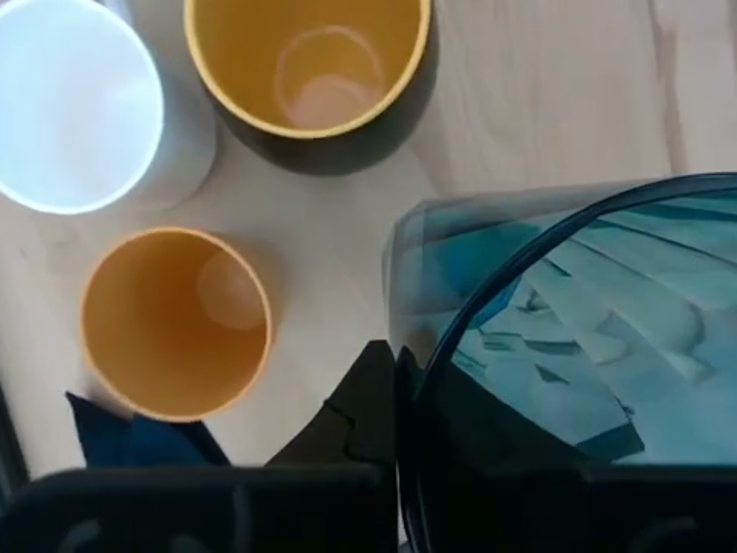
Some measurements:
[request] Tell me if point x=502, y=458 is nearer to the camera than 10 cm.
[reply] Yes.
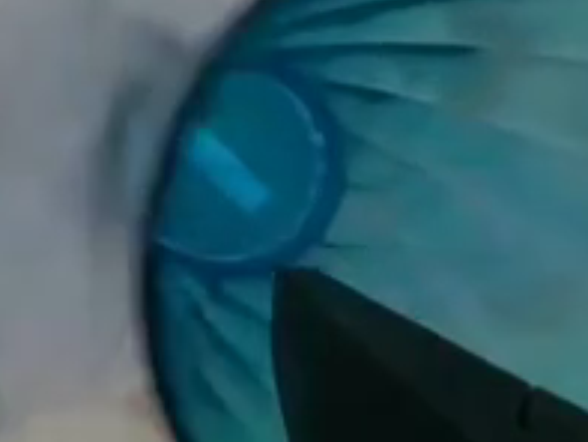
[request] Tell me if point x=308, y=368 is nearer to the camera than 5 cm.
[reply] No.
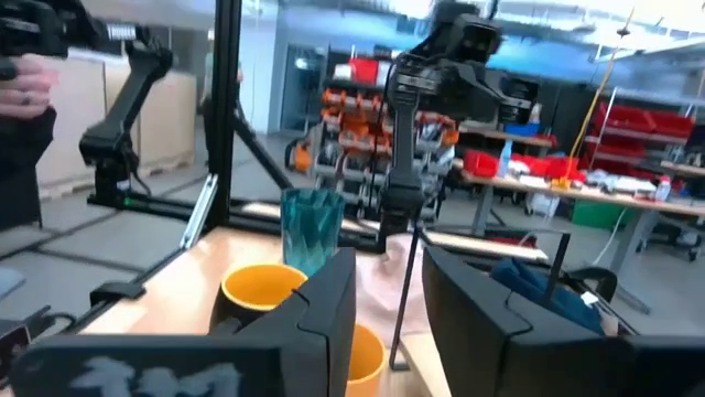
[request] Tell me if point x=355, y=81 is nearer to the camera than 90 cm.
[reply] No.
